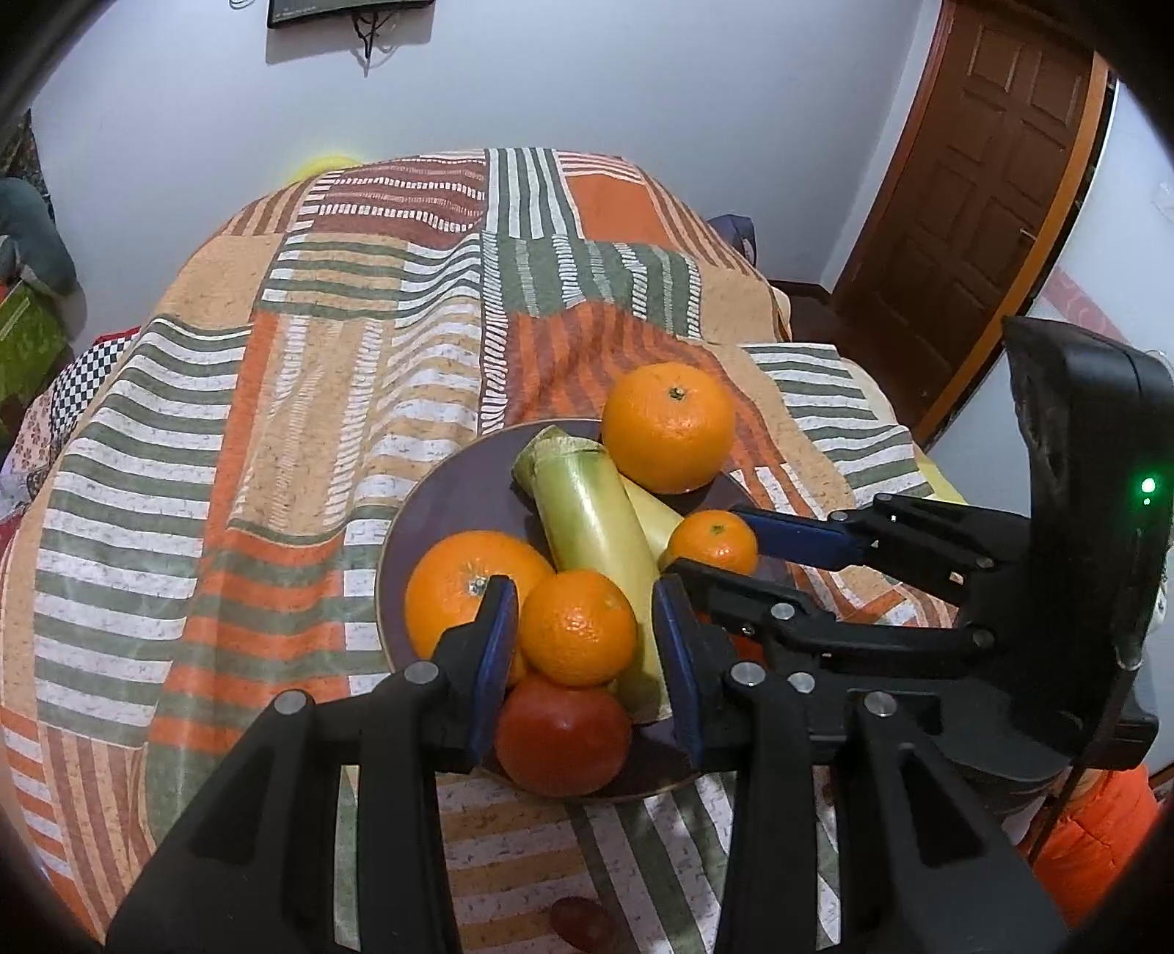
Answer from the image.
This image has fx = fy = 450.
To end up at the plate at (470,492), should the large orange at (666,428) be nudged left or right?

left

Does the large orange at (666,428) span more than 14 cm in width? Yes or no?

No

